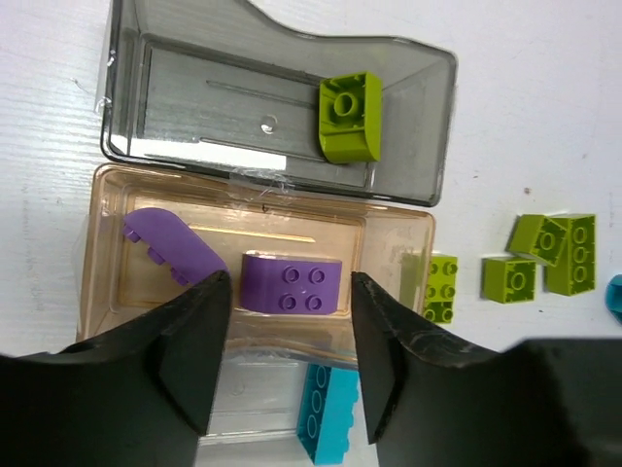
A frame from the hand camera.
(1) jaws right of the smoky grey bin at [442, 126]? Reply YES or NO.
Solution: NO
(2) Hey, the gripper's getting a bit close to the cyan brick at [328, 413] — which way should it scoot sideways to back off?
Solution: Left
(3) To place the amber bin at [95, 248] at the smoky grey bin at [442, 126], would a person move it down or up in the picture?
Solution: Up
